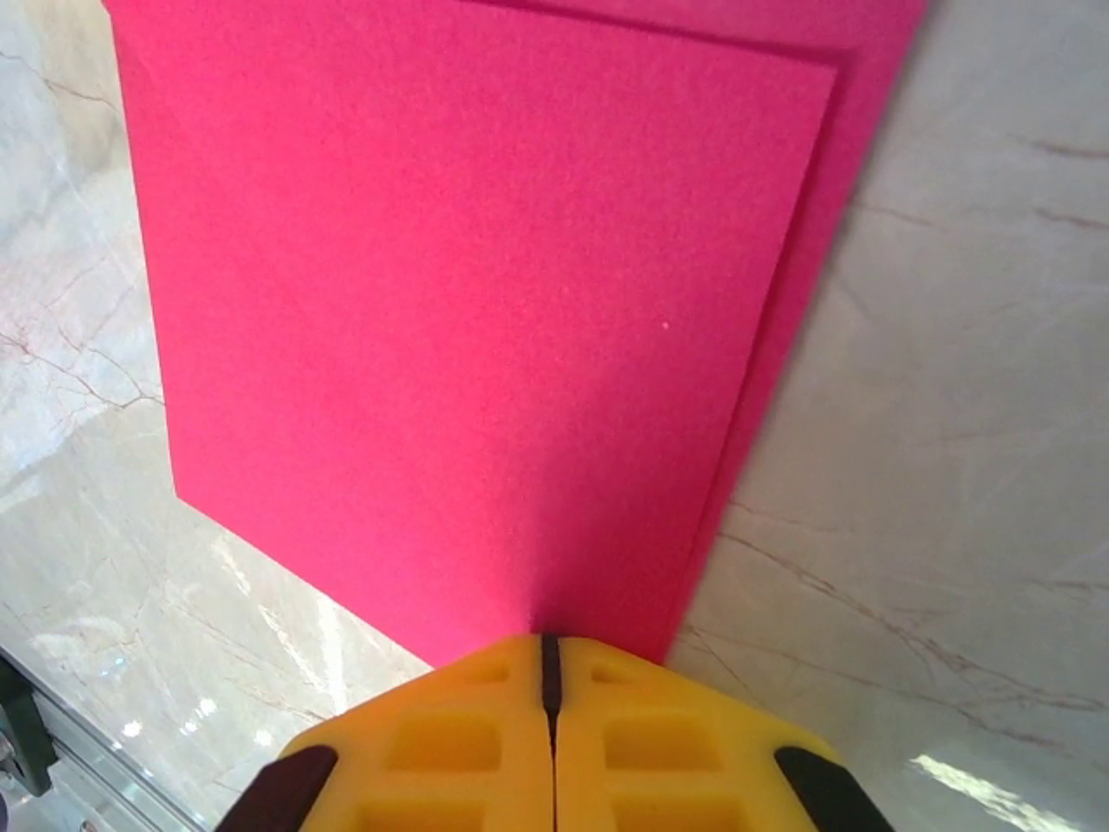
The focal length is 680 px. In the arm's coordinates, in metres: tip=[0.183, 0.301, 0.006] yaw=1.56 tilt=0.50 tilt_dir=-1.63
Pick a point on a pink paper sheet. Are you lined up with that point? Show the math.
Pink paper sheet: pixel (463, 241)
Going straight down, the gripper lands at: (559, 671)
Error right in the image ≈ -0.010 m
Error up in the image ≈ 0.058 m
Image right, in the arm's axes = (cos(yaw), sin(yaw)) = (cos(1.56), sin(1.56)) = (0.011, 1.000)
Image up, in the arm's axes = (-sin(yaw), cos(yaw)) = (-1.000, 0.011)
Move = error right · image right + error up · image up = -0.010 · (0.011, 1.000) + 0.058 · (-1.000, 0.011) = (-0.058, -0.009) m
Target = tip + move = (0.183, 0.301) + (-0.058, -0.009) = (0.125, 0.292) m
Length of the move = √((-0.058)² + (-0.009)²) = 0.059 m
Lined up (within 0.02 m)? 0.059 ≥ 0.02, so no
